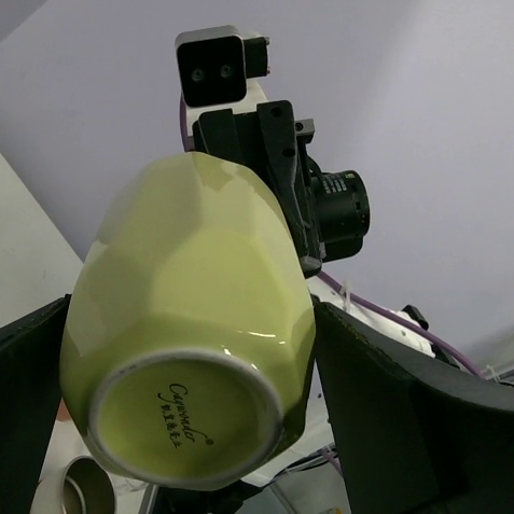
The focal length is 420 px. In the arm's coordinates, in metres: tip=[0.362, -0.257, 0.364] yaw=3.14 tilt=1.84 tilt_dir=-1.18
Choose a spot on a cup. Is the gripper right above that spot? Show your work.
Cup: at (79, 489)
Spot straight below the gripper: (193, 308)
Error right in the picture ≈ 0.187 m, ignoring height (the point only appears left of the landing spot because of the viewpoint)
Error up in the picture ≈ 0.181 m, ignoring height (the point only appears below the landing spot because of the viewpoint)
Picture right, in the arm's axes = (cos(yaw), sin(yaw)) = (cos(3.14), sin(3.14)) = (-1.000, 0.002)
Picture up, in the arm's axes = (-sin(yaw), cos(yaw)) = (-0.002, -1.000)
Move = error right × picture right + error up × picture up = 0.187 × (-1.000, 0.002) + 0.181 × (-0.002, -1.000) = (-0.187, -0.181) m
Target = tip + move = (0.362, -0.257) + (-0.187, -0.181) = (0.175, -0.438) m
Distance to move = √((-0.187)² + (-0.181)²) = 0.260 m
Lined up (within 0.02 m)? 0.260 ≥ 0.02, so no
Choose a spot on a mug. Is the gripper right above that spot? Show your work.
Mug: at (186, 347)
Spot straight below the gripper: (193, 308)
Error right in the picture ≈ -0.016 m
Error up in the picture ≈ -0.052 m
Picture right, in the arm's axes = (cos(yaw), sin(yaw)) = (cos(3.14), sin(3.14)) = (-1.000, 0.002)
Picture up, in the arm's axes = (-sin(yaw), cos(yaw)) = (-0.002, -1.000)
Move = error right × picture right + error up × picture up = -0.016 × (-1.000, 0.002) + (-0.052) × (-0.002, -1.000) = (0.016, 0.052) m
Target = tip + move = (0.362, -0.257) + (0.016, 0.052) = (0.378, -0.205) m
Distance to move = √(0.016² + 0.052²) = 0.054 m
Lined up (within 0.02 m)? 0.054 ≥ 0.02, so no
